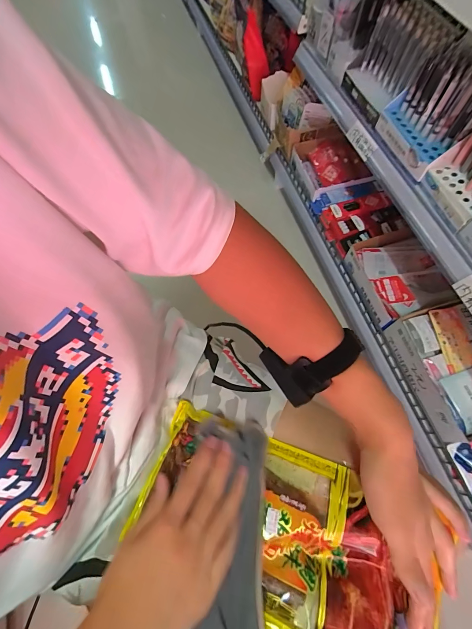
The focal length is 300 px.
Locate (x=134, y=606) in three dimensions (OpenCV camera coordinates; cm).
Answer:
(-8.7, 25.1, 26.2)

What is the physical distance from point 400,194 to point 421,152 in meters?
0.08

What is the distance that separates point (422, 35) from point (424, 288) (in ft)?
1.65

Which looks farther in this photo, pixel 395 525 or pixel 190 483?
pixel 190 483

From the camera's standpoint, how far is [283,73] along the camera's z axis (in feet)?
3.28

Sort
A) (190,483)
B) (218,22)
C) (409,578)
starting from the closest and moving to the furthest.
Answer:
(409,578) < (190,483) < (218,22)

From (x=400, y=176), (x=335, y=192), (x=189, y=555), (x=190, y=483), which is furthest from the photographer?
(x=335, y=192)

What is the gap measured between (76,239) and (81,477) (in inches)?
8.78

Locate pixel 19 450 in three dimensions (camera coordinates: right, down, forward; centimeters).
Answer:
(-14.8, 9.3, 20.7)

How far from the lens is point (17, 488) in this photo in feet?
0.72

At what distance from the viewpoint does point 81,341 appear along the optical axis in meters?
0.24

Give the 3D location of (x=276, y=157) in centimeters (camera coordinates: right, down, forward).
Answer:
(14.5, -55.4, 104.9)

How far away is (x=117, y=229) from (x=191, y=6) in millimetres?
2079

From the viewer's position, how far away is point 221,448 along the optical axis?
345mm

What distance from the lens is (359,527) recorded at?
308 mm

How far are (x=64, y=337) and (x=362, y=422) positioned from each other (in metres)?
0.26

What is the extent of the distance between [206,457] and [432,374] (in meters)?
0.55

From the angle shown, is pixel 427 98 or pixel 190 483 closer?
pixel 190 483

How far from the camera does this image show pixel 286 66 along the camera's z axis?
1.00 m

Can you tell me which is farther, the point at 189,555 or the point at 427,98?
the point at 427,98

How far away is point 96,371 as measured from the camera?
0.27 meters

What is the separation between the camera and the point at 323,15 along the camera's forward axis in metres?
0.66

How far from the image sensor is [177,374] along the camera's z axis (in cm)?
40.6
